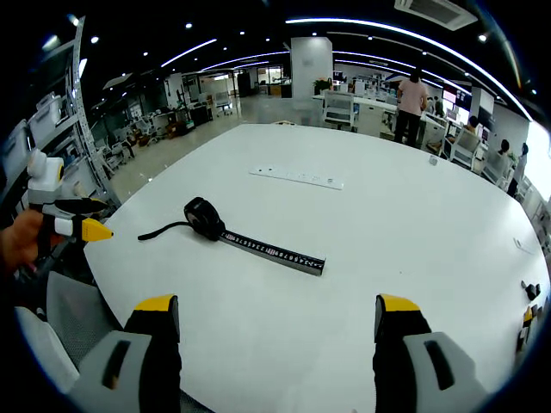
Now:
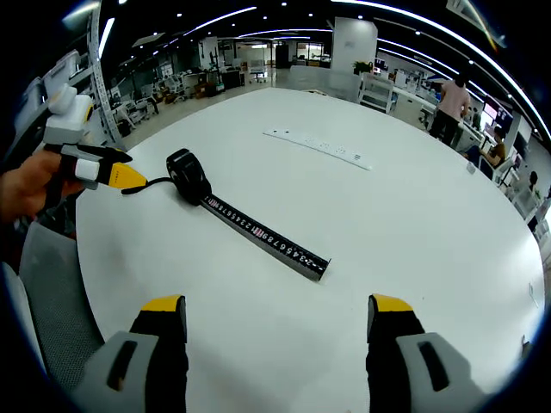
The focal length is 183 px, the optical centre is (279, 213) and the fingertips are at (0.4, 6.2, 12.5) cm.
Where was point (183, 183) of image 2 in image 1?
[203, 225]
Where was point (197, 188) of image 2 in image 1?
[214, 227]
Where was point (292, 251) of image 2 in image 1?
[298, 259]
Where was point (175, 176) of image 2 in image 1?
[194, 220]
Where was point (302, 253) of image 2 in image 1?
[305, 259]
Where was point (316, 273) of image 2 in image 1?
[318, 269]
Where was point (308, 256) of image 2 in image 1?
[310, 260]
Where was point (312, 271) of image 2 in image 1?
[316, 269]
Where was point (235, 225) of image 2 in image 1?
[252, 250]
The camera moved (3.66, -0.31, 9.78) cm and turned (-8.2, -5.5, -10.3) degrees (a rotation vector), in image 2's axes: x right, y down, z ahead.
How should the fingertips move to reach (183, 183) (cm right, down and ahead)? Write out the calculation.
Match in image 1: (203, 225)
Lens distortion: too large to triangulate
Depth by eye ≈ 26.5 cm
Right of the camera ≈ -15.4 cm
Down from the camera ≈ -4.8 cm
Offset = (right, down, depth) - fingertips = (-15.4, -4.8, 26.5) - (0.4, 6.2, 12.5) = (-15.8, -11.0, 14.0) cm
Between the fingers? no
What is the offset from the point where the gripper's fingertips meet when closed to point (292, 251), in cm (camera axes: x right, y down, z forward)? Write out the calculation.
Match in image 1: (298, 259)
Lens distortion: small
With the camera's turn undone = (298, 259) rotated by (8.2, 5.5, 10.3) degrees = (309, 237)
Shift in x = 309 - 292 = 17 px
Pixels from centre = 309 - 279 = 30 px
Depth = (focal length * move right - pixels from centre * move ahead) / shift = (183 * 3.66 - 30 * 9.78) / 17 = (669.78 - 293.4) / 17 = 376.38 / 17 = 22.1 cm
Right of the camera ≈ 1.6 cm
Down from the camera ≈ 4.8 cm
Offset = (right, down, depth) - fingertips = (1.6, 4.8, 22.1) - (0.4, 6.2, 12.5) = (1.2, -1.4, 9.6) cm
Between the fingers? no
